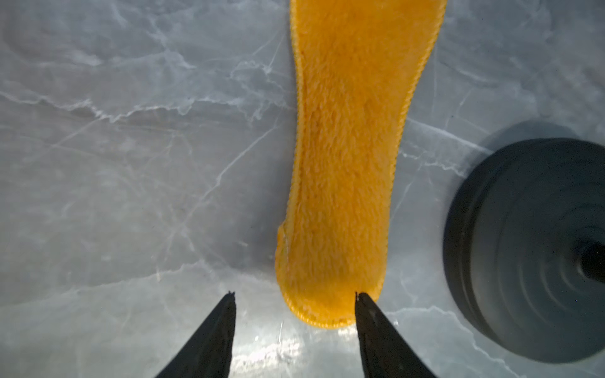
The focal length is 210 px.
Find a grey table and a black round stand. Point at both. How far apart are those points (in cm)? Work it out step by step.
Grey table: pixel (131, 163), depth: about 11.1 cm
Black round stand: pixel (523, 245), depth: about 11.0 cm
Gap in the image plane: about 20.9 cm
Depth gap = 11.1 - 11.0 = 0.1 cm
Total distance = sqrt(gap in the image plane^2 + depth gap^2) = sqrt(20.9^2 + 0.1^2) = 20.9 cm
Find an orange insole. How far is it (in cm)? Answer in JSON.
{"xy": [343, 147], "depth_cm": 10.7}
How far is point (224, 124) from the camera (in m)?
0.11
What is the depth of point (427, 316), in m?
0.12
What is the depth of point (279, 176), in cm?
11.6
